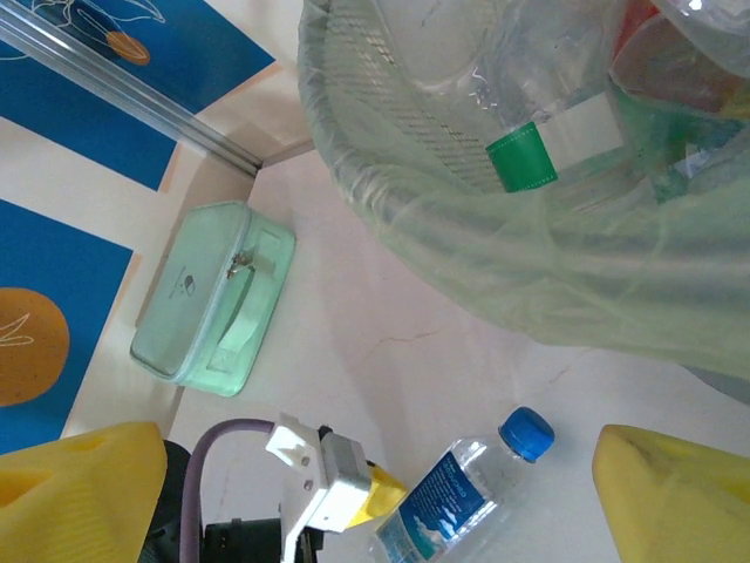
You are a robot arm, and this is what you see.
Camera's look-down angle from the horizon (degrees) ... 41
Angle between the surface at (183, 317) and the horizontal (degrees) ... 2
